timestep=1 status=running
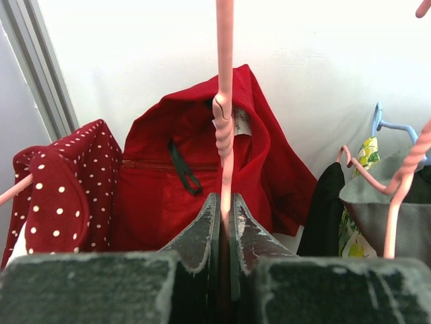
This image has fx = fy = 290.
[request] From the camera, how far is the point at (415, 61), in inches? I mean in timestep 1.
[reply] Approximately 12.2 inches.
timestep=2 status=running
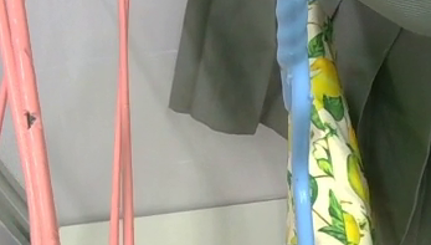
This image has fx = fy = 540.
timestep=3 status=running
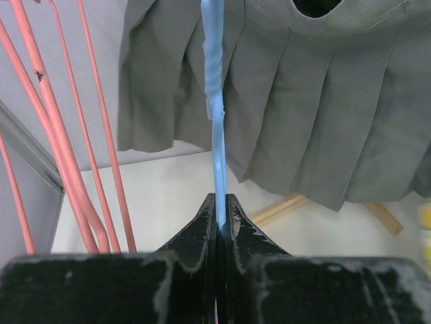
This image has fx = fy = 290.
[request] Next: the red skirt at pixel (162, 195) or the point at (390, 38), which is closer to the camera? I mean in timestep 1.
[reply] The red skirt at pixel (162, 195).
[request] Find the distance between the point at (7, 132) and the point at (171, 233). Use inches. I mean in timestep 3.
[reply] Approximately 13.8 inches.
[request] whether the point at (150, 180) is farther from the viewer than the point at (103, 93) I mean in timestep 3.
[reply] Yes.
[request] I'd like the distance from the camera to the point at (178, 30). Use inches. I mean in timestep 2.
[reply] Approximately 21.1 inches.
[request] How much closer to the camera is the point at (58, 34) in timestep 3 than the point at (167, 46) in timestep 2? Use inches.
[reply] 4.2 inches.
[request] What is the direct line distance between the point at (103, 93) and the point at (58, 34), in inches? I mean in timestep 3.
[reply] Approximately 4.5 inches.
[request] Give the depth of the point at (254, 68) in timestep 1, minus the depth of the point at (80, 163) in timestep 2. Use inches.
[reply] -12.3 inches.
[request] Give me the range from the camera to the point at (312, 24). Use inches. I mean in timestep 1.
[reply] Approximately 12.2 inches.
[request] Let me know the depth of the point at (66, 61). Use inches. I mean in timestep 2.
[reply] Approximately 22.4 inches.
